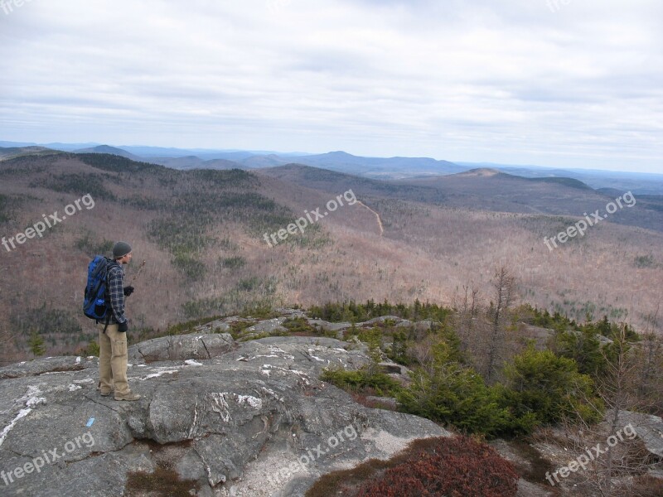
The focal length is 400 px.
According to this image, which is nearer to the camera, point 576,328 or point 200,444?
point 200,444

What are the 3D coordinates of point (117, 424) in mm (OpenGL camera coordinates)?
(-5471, -4498, -10312)

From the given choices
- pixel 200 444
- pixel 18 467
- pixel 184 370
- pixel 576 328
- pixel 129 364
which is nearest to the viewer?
pixel 18 467

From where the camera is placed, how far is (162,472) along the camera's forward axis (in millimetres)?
9680

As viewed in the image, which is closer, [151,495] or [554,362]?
[151,495]

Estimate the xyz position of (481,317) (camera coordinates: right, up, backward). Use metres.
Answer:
(10.27, -4.75, -27.72)

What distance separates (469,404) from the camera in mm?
14422

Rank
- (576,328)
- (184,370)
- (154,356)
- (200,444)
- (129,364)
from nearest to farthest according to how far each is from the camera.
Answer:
(200,444), (184,370), (129,364), (154,356), (576,328)

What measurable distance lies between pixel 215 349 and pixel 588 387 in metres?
20.7

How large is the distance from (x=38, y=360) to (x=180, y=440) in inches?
490

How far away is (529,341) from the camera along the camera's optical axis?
24641 mm

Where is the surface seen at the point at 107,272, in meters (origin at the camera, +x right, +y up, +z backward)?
(-5.53, -0.60, -9.95)

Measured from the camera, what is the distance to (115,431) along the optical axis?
10148 mm

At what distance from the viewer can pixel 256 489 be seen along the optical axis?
10117 millimetres

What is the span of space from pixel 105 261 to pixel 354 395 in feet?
33.9

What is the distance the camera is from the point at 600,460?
33.6 feet

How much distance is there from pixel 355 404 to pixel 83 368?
1168 centimetres

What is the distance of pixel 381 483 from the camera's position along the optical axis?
974cm

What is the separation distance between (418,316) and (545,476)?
49.1 metres

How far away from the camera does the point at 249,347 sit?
924 inches

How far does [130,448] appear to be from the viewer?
10.1 meters

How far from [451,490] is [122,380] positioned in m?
8.82

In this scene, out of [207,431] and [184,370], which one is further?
[184,370]
